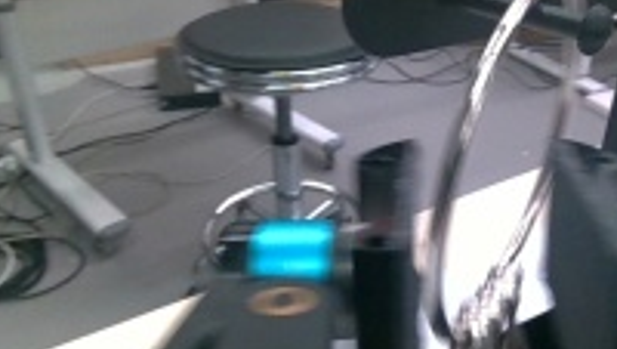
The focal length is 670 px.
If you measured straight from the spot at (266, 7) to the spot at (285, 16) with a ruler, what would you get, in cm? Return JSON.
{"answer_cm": 6.4}
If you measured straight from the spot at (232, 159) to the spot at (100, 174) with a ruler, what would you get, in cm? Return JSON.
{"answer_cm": 31.8}
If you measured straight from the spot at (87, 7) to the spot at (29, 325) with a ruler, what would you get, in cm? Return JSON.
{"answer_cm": 74.0}
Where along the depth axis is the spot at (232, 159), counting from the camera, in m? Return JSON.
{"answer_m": 1.800}
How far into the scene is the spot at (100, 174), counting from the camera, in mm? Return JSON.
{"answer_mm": 1754}
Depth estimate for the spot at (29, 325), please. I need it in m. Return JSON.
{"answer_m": 1.287}
